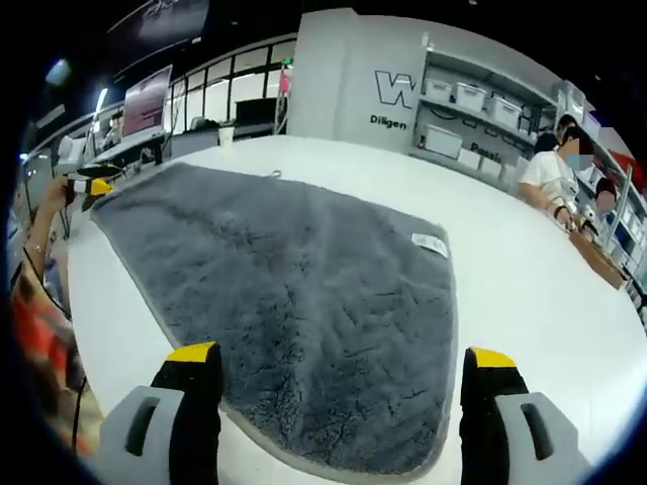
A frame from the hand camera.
The image puts the surface at (183, 105) at a depth of 360.8 cm.
The image puts the surface at (335, 300) at a depth of 16.5 cm.
The image puts the surface at (428, 296) at a depth of 17.9 cm.
The image puts the surface at (236, 379) at a depth of 10.7 cm.
